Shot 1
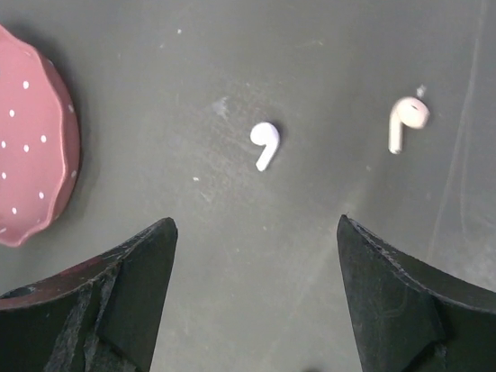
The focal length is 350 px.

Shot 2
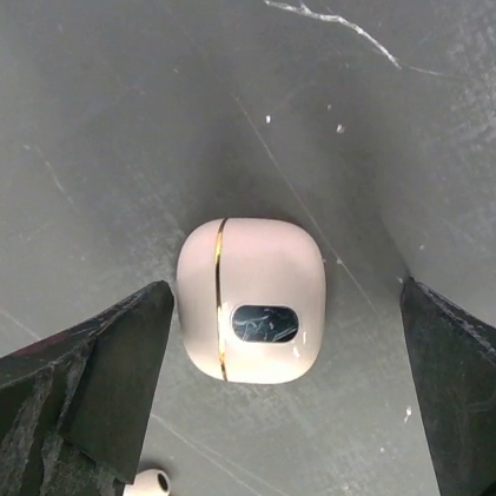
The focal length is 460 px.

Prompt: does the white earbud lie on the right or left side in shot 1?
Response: right

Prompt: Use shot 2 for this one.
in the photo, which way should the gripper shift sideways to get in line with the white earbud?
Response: left

